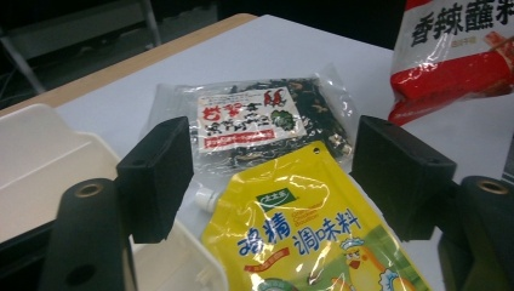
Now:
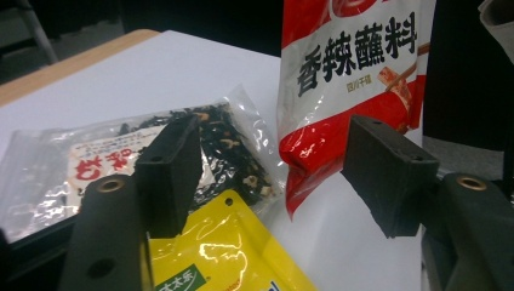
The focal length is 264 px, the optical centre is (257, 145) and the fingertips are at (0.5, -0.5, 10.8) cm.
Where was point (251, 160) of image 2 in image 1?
[336, 124]
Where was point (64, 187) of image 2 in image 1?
[196, 123]
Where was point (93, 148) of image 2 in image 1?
[214, 100]
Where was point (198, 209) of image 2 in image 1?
[291, 152]
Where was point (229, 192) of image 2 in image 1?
[318, 143]
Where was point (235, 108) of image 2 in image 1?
[325, 83]
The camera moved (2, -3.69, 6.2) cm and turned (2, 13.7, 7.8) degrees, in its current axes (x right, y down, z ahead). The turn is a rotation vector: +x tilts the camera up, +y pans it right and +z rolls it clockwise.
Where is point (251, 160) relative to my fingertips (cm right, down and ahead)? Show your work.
Same point in image 1: (336, 124)
Lens distortion: small
Corrected for the turn = (336, 124) rotated by (-2, -13.7, -7.8) degrees = (268, 128)
Disparity in y = 128 − 160 = -32 px
Pixels from centre = 128 − 145 = -17 px
Depth = (focal length × move down − pixels from centre × move ahead) / disparity = (264 × (-3.69) − (-17) × 6.2) / (-32) = (-974.16 − (-105.4)) / (-32) = -868.76 / (-32) = 27.1 cm
Right of the camera = (x − centre x) × depth / focal length = (251 − 257) × 27.1 / 264 = -0.6 cm
Down from the camera = (y − centre y) × depth / focal length = (160 − 145) × 27.1 / 264 = 1.5 cm
Offset = (right, down, depth) − fingertips = (-0.6, 1.5, 27.1) − (0.5, -0.5, 10.8) = (-1.1, 2.0, 16.3) cm
Would the fingertips close on that exact spot? no
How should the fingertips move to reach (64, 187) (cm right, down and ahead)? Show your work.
Same point in image 1: (196, 123)
Lens distortion: small
Corrected for the turn = (196, 123) rotated by (-2, -13.7, -7.8) degrees = (122, 144)
Disparity in x = 122 − 64 = 58 px
Pixels from centre = 122 − 257 = -135 px
Depth = (focal length × move right − pixels from centre × move ahead) / disparity = (264 × 2 − (-135) × 6.2) / 58 = (528 − (-837)) / 58 = 1365 / 58 = 23.5 cm
Right of the camera = (x − centre x) × depth / focal length = (64 − 257) × 23.5 / 264 = -17.2 cm
Down from the camera = (y − centre y) × depth / focal length = (187 − 145) × 23.5 / 264 = 3.7 cm
Offset = (right, down, depth) − fingertips = (-17.2, 3.7, 23.5) − (0.5, -0.5, 10.8) = (-17.7, 4.2, 12.7) cm
Would the fingertips close on that exact spot? no
